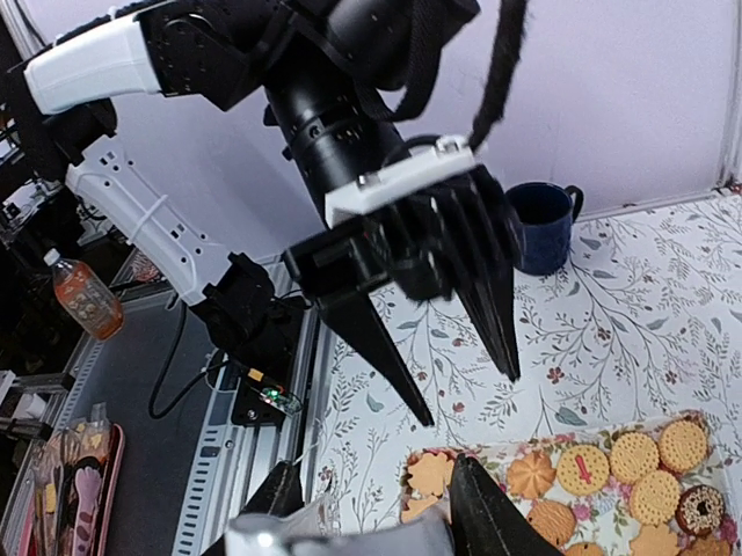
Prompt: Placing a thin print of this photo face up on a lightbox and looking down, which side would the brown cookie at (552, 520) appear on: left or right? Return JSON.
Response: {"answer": "right"}

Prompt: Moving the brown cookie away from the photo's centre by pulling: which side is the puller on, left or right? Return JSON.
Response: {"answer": "right"}

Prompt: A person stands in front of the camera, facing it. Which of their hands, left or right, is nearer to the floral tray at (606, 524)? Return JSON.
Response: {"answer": "left"}

